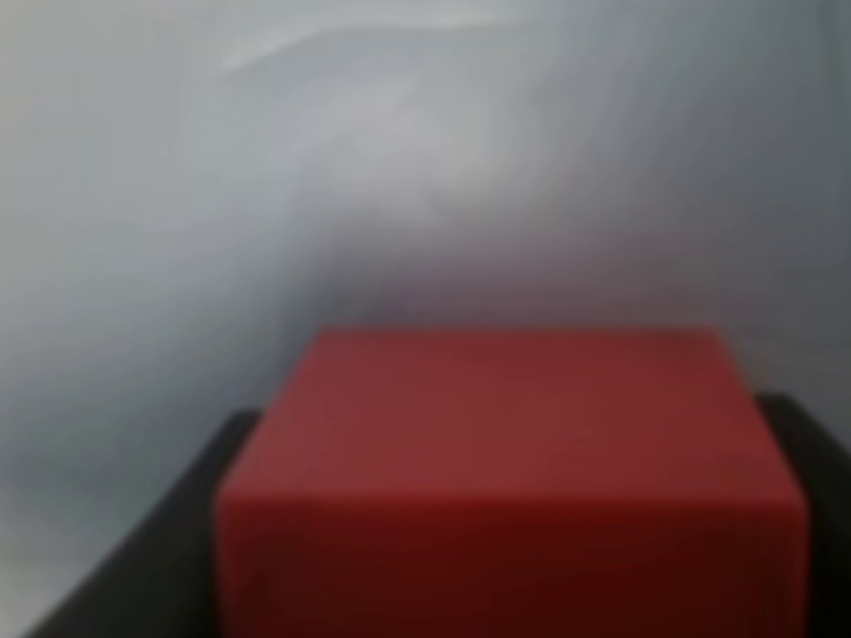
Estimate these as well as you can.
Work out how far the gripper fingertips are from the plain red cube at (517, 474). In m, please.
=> 0.017 m
